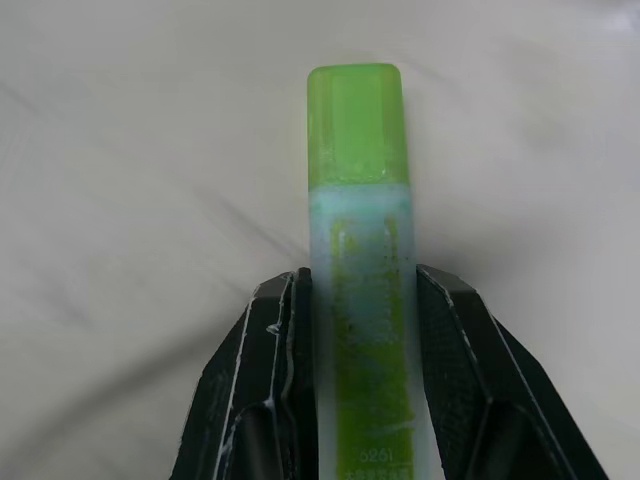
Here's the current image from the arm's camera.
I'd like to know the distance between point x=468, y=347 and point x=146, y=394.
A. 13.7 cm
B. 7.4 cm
B

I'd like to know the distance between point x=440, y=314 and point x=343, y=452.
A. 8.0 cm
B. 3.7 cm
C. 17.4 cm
B

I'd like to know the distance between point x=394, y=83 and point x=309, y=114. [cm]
2.2 cm

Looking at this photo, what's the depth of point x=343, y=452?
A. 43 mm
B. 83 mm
B

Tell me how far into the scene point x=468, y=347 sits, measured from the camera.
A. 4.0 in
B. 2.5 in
B

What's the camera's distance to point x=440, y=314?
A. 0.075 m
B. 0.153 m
A

